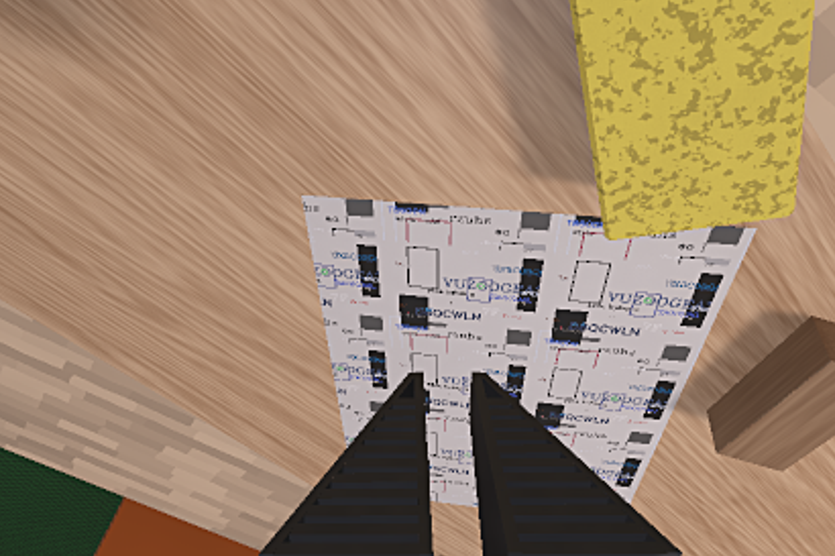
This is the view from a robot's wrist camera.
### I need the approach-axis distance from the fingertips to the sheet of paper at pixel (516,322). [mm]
166 mm

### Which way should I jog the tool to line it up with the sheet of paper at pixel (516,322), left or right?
right

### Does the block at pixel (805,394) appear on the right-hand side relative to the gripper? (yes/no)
yes

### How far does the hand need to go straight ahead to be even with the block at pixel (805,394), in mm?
115 mm

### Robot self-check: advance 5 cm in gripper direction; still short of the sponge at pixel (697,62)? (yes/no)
yes

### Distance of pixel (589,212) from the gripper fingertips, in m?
0.163 m

